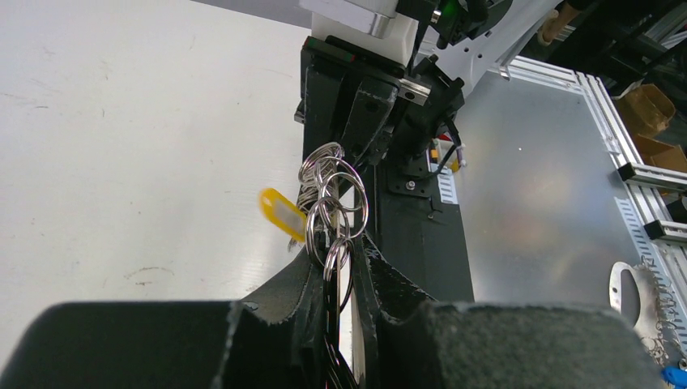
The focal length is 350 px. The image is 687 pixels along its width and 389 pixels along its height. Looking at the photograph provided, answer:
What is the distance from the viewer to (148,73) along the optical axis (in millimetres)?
513

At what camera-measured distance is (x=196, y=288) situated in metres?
0.38

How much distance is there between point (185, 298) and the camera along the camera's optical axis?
1.222 feet

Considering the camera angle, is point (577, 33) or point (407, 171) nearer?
point (407, 171)

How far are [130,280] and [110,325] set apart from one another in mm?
400

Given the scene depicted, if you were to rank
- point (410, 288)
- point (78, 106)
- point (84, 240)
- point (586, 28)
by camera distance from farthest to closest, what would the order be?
point (586, 28) > point (78, 106) > point (84, 240) > point (410, 288)

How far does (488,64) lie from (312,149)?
1.031ft

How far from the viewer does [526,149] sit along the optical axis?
653 millimetres

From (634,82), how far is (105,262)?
2.41 m

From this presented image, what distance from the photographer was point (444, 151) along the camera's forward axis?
0.59m

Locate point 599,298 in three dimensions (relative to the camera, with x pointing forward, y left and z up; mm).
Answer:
(518, -374, -151)

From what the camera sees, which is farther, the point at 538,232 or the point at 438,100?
the point at 538,232

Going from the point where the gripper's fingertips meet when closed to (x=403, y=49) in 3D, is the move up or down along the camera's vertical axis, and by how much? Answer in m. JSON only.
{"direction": "up", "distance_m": 0.102}

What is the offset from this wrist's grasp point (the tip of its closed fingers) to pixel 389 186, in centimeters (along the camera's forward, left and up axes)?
(36.3, -6.1, 3.4)

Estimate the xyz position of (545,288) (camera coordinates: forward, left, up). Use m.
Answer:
(0.504, -0.285, -0.131)

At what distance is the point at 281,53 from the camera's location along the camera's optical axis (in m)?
0.61

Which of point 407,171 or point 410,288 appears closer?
point 410,288

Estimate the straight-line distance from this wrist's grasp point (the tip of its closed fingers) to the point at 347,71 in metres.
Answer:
0.11

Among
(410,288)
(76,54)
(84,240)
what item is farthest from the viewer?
(76,54)

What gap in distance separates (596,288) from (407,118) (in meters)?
0.39

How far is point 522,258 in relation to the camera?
520mm

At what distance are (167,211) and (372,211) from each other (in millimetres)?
261

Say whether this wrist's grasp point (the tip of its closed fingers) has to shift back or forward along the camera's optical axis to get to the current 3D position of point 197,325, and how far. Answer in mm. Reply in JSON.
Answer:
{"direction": "back", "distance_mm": 117}

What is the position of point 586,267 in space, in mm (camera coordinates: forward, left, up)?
(542, -371, -109)

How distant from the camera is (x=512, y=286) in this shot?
49.1 cm

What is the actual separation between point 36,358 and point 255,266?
0.39 meters

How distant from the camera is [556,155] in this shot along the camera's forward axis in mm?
667
